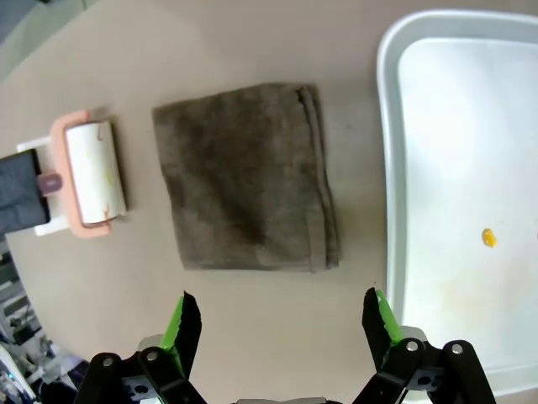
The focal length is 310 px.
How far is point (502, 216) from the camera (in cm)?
20.5
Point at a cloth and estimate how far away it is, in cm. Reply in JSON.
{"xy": [243, 178], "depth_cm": 26.4}
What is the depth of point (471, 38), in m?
0.175
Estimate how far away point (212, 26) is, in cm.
24.5
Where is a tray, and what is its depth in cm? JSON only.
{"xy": [454, 168], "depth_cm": 21.1}
